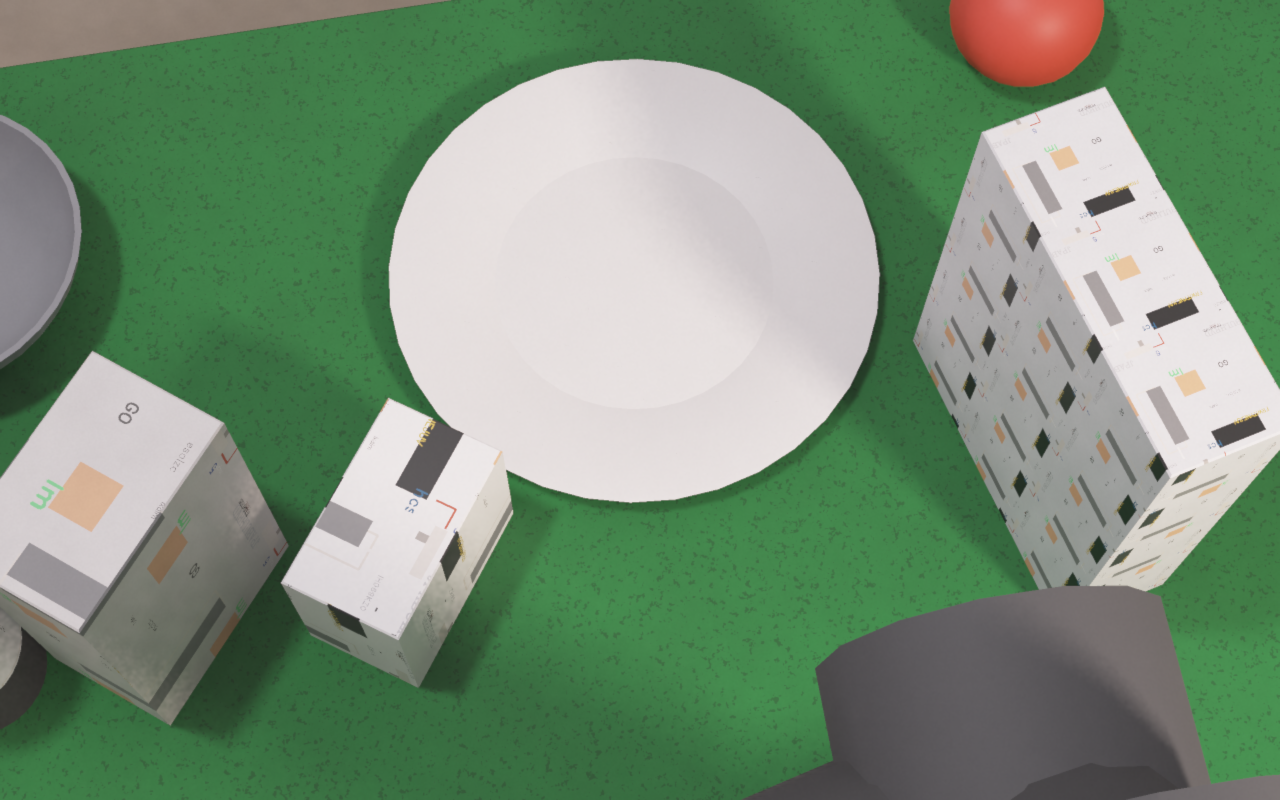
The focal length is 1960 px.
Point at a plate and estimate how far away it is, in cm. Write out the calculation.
Pixel: (634, 280)
Edge pixels: (390, 280), (878, 280)
Apparent span = 878 - 390 = 488 px
True span ≈ 23.3 cm
Distance from the camera = focal length · true span / apparent span = 1960 · 23.3 / 488 = 93.6 cm
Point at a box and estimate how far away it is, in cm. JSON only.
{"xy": [132, 537], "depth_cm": 74.0}
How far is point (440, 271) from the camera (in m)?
0.942
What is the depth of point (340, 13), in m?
1.427
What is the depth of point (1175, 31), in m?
1.008
